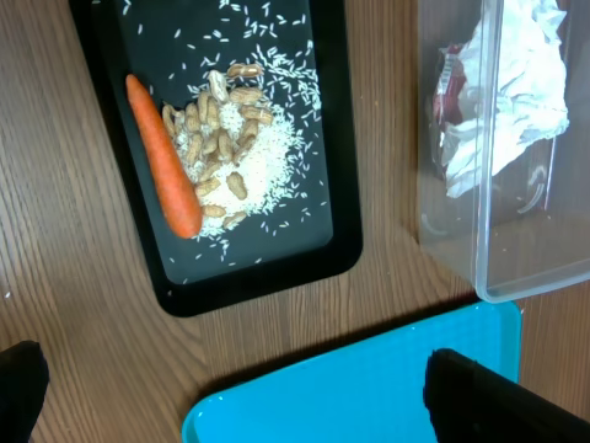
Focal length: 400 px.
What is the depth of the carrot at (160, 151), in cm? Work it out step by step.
True size ≈ 13.3 cm
Edges: (134, 77), (191, 237)
Size in the image = √((191 - 134)² + (237 - 77)²) = 170 px
Distance = focal length · true size / size in the image = 400 · 13.3 / 170 = 31.3 cm
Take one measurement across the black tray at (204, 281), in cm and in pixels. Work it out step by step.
True size ≈ 20.1 cm
Edges: (117, 159), (353, 140)
Size in the image = √((353 - 117)² + (159 - 140)²) = 237 px
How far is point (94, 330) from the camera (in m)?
0.373
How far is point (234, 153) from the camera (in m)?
0.328
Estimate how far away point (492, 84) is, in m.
0.299
